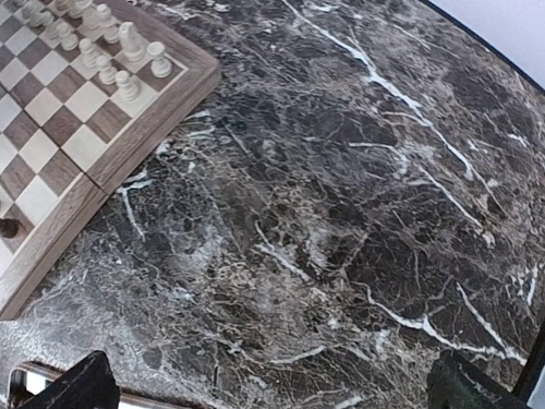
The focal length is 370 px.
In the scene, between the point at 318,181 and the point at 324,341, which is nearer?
the point at 324,341

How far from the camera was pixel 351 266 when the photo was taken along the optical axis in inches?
11.43

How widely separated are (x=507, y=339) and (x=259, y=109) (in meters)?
0.311

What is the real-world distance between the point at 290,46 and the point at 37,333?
343 millimetres

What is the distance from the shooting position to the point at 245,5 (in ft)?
1.139

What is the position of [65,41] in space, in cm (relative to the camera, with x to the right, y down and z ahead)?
(-19.0, -14.7, 28.4)

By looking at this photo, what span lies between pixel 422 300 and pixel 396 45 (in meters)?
0.255

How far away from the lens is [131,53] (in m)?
0.283

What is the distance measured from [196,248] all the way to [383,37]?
11.04 inches

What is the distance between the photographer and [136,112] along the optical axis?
10.99 inches

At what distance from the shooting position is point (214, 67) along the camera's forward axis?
297 millimetres

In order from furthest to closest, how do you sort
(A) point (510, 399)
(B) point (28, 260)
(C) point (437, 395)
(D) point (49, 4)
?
(D) point (49, 4)
(B) point (28, 260)
(C) point (437, 395)
(A) point (510, 399)

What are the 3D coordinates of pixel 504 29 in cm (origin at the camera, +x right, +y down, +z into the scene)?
(28.5, -21.0, 36.2)

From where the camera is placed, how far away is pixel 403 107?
13.09 inches

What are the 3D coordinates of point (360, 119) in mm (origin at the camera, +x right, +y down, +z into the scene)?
(79, -76, 324)

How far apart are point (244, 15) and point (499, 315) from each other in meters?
0.380

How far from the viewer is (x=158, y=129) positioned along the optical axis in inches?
11.15

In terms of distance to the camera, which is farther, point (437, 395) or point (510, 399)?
point (437, 395)

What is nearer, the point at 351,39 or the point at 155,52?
the point at 155,52

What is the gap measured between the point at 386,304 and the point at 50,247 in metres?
0.266

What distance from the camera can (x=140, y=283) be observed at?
272 mm

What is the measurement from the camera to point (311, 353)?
270mm

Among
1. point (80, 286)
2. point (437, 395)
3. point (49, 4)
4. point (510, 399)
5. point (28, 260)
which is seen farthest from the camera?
point (49, 4)
